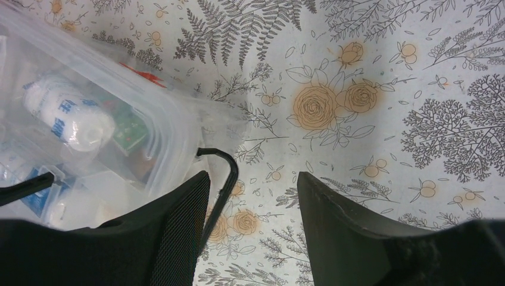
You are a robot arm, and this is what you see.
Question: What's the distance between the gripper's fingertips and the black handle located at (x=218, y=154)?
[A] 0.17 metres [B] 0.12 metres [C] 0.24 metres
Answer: [B] 0.12 metres

